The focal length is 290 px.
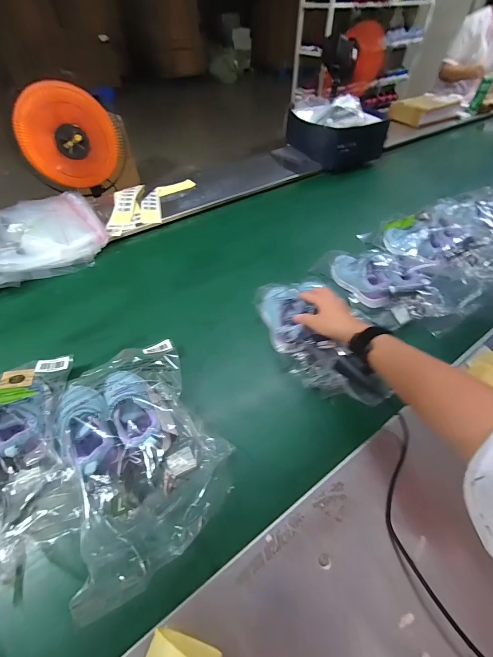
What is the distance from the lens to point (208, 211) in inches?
35.40

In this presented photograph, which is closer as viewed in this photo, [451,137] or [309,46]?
[451,137]

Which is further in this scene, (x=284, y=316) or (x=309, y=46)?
(x=309, y=46)

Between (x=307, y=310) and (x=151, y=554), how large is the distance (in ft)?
1.45

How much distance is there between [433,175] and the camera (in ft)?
5.09

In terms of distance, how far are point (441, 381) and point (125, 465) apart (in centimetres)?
40.0

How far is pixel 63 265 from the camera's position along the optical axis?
71.5cm

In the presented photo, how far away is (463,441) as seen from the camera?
32.3 cm

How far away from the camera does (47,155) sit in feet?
2.88

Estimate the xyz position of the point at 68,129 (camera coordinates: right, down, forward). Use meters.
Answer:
(-0.531, -0.593, 0.858)

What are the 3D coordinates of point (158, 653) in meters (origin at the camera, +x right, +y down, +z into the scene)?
(-0.083, 0.307, 0.272)

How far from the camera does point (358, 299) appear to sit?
65.8cm

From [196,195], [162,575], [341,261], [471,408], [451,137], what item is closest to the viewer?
[471,408]

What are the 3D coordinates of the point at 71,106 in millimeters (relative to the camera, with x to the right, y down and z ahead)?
(-510, -649, 842)

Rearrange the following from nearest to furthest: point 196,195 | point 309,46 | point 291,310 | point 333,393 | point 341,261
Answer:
point 333,393 < point 291,310 < point 341,261 < point 196,195 < point 309,46

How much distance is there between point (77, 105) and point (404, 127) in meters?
1.26

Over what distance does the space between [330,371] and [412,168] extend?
5.275 ft

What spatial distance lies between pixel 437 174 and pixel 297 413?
1.70 m

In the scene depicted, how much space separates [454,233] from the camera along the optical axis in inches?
26.95

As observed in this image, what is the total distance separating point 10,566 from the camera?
1.159 ft

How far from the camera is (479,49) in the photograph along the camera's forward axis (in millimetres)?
1549

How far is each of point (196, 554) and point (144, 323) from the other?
0.46m

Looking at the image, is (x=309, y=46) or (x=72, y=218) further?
(x=309, y=46)
